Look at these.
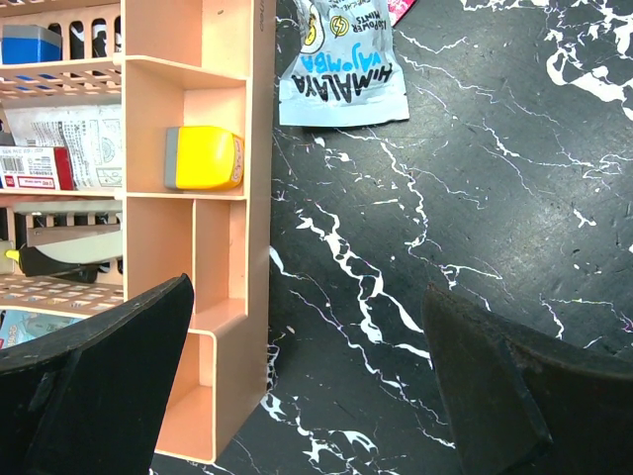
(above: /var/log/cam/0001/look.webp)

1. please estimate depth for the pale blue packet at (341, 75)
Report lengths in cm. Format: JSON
{"result_cm": 26.3}
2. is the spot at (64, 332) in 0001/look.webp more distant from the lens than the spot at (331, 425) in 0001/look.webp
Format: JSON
{"result": false}
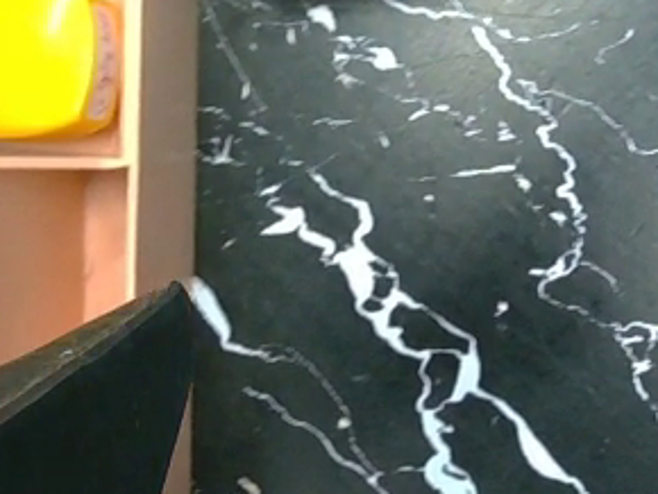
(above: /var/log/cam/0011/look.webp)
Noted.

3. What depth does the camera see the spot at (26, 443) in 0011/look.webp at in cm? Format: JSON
{"result_cm": 10.0}
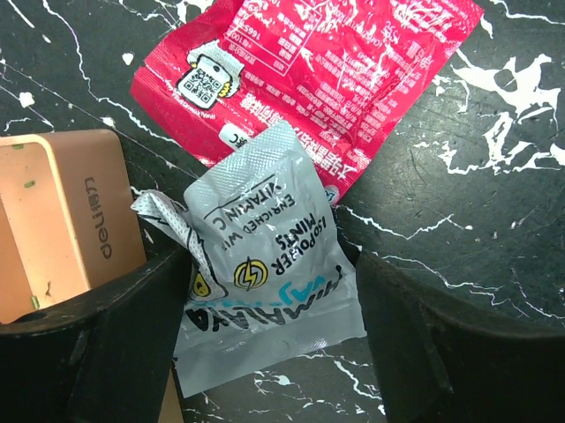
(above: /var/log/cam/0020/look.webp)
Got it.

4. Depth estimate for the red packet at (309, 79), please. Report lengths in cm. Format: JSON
{"result_cm": 12.4}
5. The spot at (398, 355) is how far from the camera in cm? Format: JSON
{"result_cm": 9.6}
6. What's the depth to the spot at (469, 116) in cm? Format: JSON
{"result_cm": 13.2}
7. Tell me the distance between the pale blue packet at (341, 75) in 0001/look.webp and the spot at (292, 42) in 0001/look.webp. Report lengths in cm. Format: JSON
{"result_cm": 5.6}
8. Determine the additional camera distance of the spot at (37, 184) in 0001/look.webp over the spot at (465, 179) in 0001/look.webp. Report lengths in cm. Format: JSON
{"result_cm": 5.9}
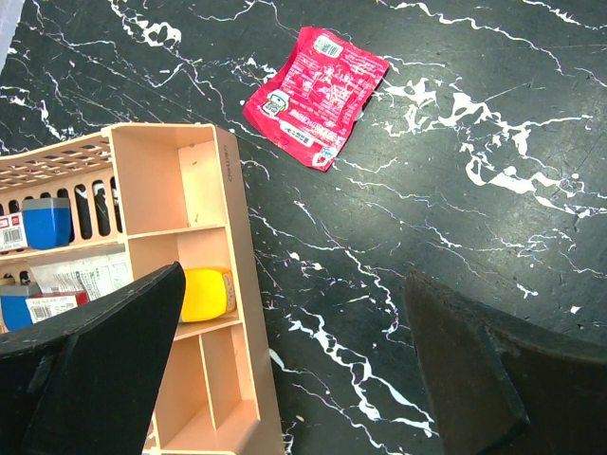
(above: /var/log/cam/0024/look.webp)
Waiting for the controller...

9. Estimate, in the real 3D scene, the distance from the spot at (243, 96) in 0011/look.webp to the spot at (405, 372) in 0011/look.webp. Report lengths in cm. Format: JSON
{"result_cm": 9.7}
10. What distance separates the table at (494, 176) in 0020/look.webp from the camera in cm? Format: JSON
{"result_cm": 13.8}
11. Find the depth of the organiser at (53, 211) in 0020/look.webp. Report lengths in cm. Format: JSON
{"result_cm": 15.4}
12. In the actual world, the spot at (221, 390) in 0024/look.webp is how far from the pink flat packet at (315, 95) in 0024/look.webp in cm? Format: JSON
{"result_cm": 25.6}
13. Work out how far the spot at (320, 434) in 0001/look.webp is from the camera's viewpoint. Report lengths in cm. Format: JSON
{"result_cm": 30.9}
